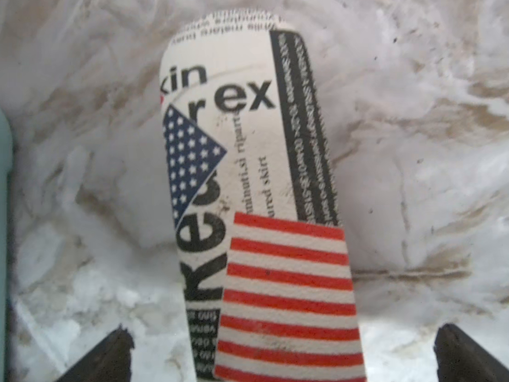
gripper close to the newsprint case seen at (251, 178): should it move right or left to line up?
Left
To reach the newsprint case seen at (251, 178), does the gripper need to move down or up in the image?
Up
